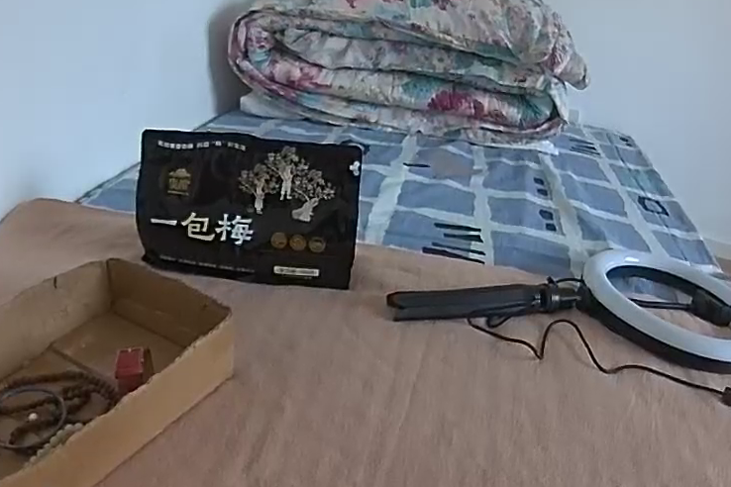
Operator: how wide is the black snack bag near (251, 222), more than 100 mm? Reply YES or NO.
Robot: YES.
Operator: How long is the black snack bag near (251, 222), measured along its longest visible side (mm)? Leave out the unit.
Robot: 236
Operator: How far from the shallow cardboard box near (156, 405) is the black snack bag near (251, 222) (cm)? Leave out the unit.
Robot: 25.9
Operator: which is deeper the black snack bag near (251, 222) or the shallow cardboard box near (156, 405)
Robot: black snack bag
